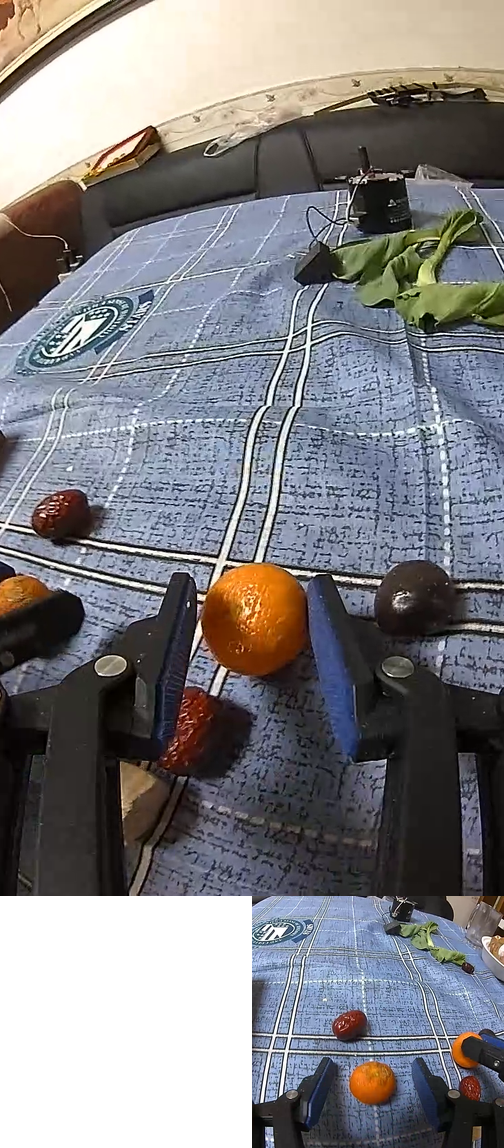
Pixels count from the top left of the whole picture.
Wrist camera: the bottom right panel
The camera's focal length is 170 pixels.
Measured point to point, the mandarin at <373, 1086> and the blue plaid tablecloth at <374, 969> are 0.154 m apart.
Width-wise, the red jujube at <349, 1024> comes in at 0.031 m.
